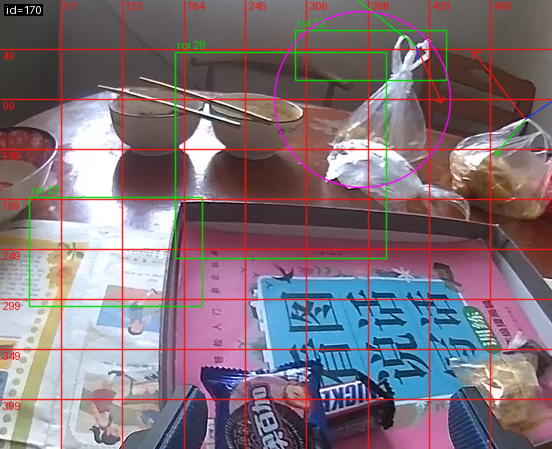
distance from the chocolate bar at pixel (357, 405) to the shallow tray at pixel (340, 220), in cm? 18.2
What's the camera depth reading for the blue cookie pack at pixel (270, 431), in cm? 16.6
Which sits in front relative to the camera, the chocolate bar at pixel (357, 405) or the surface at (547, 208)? chocolate bar at pixel (357, 405)
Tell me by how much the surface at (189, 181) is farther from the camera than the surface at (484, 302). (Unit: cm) 12.1
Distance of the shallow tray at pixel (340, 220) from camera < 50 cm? Yes.
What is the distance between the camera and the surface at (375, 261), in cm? 33.7
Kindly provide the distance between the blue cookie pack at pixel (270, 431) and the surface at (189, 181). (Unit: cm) 31.3
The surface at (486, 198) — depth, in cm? 48.0
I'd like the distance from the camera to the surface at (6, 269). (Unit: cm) 28.0
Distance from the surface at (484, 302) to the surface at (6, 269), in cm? 39.3
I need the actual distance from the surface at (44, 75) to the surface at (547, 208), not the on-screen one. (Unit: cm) 128.2
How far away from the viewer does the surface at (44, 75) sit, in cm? 104.5
